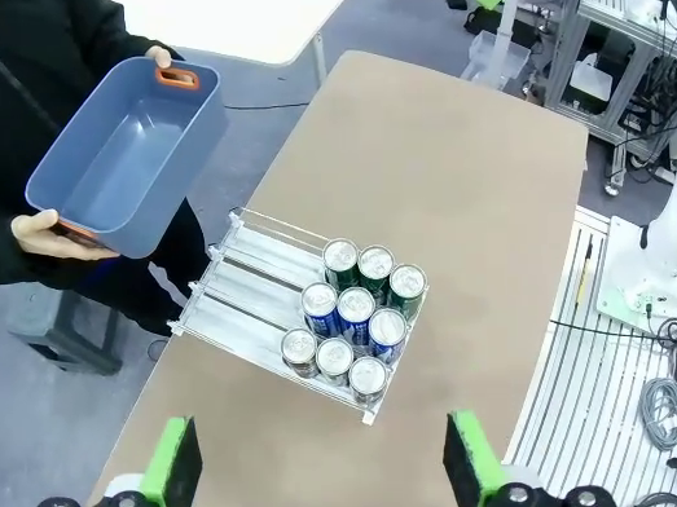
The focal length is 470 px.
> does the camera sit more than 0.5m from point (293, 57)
yep
